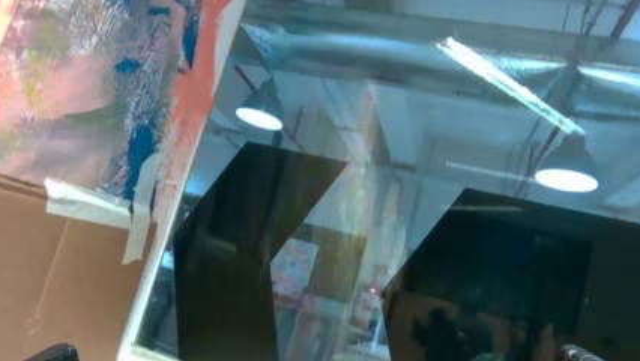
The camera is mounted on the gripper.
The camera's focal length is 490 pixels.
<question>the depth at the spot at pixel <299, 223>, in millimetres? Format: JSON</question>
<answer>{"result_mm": 853}</answer>
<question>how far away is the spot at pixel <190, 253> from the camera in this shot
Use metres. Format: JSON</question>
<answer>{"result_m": 0.89}</answer>
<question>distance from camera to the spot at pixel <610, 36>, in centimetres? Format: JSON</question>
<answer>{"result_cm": 80}</answer>
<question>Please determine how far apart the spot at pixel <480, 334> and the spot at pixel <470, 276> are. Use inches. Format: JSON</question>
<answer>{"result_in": 4}</answer>
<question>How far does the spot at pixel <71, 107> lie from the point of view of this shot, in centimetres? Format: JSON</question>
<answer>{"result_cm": 65}</answer>
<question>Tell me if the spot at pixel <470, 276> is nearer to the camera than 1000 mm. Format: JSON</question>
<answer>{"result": true}</answer>
